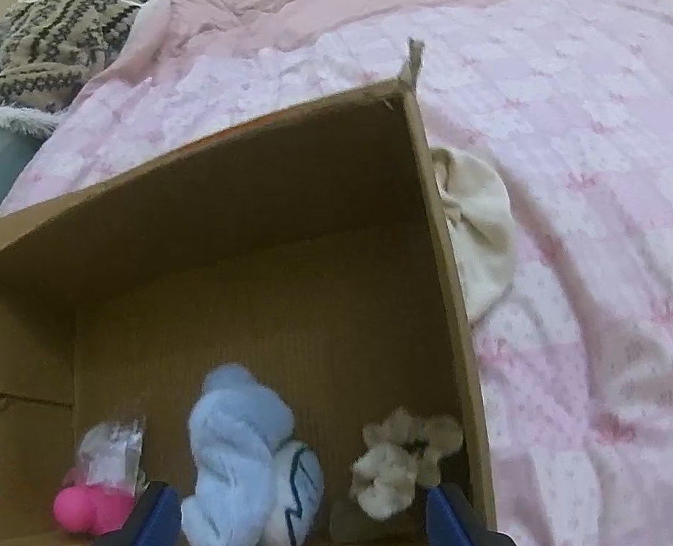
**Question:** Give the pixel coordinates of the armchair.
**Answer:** I can't answer that: there isn't an armchair in the photo.

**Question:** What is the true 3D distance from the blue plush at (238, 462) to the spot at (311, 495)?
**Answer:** I'd say 0.040 m.

